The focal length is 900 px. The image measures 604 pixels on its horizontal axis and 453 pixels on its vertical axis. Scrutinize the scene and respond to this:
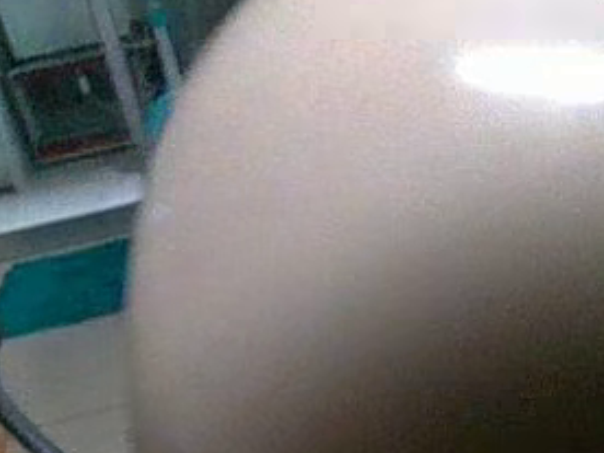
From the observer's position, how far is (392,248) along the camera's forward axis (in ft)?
0.228

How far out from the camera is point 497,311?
2.63 inches

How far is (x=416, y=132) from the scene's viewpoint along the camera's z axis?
0.233 feet

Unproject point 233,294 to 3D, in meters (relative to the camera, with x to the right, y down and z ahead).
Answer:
(-0.006, 0.006, 0.077)

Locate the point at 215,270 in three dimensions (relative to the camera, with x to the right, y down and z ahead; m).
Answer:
(-0.008, 0.004, 0.079)

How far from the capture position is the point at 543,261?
6.7 cm

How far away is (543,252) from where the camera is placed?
0.067 meters

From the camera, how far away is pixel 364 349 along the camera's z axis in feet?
0.232

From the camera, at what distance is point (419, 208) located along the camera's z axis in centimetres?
6.9

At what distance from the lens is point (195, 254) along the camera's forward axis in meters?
0.081

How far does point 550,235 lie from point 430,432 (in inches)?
0.70

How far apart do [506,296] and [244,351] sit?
2.3cm

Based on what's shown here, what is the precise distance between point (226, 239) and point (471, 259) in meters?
0.022

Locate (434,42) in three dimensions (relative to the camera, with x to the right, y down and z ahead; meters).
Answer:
(0.011, -0.015, 0.074)

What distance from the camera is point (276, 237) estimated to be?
0.075m
